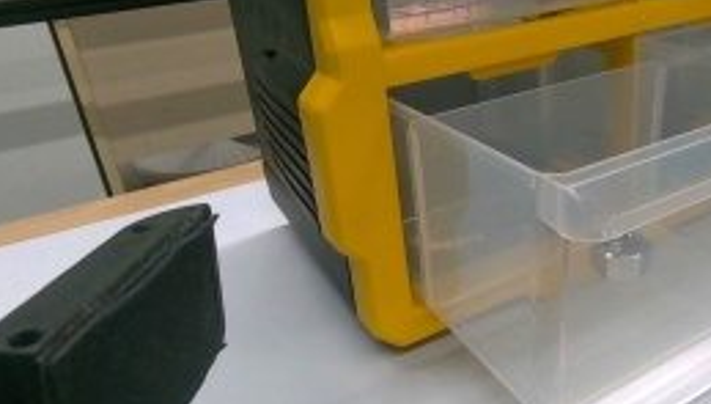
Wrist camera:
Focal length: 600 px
between the spot at pixel <531, 119> and the spot at pixel <319, 23> which is further from camera
Looking at the spot at pixel <531, 119> and the spot at pixel <319, 23>, the one further back is the spot at pixel <531, 119>.
Check whether the distance from the camera to the spot at pixel <374, 59> is below 11 centimeters.
no
Is the spot at pixel <564, 355> farther from the camera than the spot at pixel <80, 177>, or is it the other way around?
Seen from the camera, of the spot at pixel <564, 355> and the spot at pixel <80, 177> the further one is the spot at pixel <80, 177>.
Determine whether the spot at pixel <498, 273> is positioned at a distance of less than 11 centimeters from the camera.
no
I'd like the distance from the camera to the spot at pixel <402, 100>.
The estimated depth of the spot at pixel <402, 100> from the camera is 20.7 centimeters.
How far is the spot at pixel <531, 119> from the spot at pixel <402, 100>?
A string stretched from the spot at pixel <531, 119> to the spot at pixel <402, 100> would measure 5.6 centimeters.
How far off is the spot at pixel <498, 273> from the spot at pixel <319, 23>?
The segment joining the spot at pixel <319, 23> and the spot at pixel <498, 273> has a length of 9.1 centimeters.
